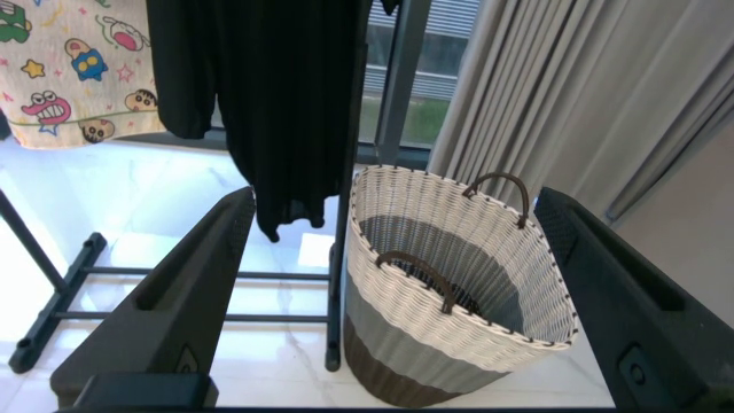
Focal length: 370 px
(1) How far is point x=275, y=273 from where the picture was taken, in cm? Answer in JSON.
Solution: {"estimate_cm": 109.5}
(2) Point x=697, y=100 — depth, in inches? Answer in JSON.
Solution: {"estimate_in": 49.3}
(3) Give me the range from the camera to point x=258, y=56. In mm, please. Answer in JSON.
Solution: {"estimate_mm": 525}
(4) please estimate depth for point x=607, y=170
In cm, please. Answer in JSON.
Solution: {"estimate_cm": 145.7}
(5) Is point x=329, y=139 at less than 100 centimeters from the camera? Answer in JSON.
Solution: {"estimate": true}
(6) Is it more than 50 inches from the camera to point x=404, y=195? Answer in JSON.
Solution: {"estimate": false}
